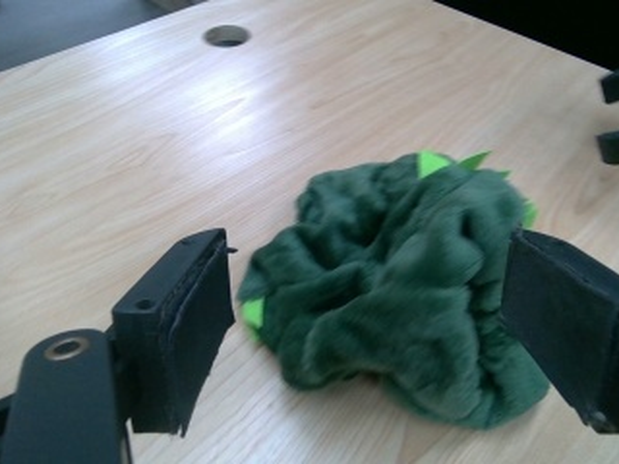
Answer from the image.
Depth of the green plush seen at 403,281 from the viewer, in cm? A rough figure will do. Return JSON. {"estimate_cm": 17}
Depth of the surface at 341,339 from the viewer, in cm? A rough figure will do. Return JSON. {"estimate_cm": 19}
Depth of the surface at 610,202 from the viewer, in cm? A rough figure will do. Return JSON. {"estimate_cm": 30}
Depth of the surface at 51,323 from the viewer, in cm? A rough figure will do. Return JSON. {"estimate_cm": 24}
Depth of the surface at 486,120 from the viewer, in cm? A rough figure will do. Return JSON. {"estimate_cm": 37}
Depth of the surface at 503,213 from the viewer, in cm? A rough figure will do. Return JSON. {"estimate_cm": 17}
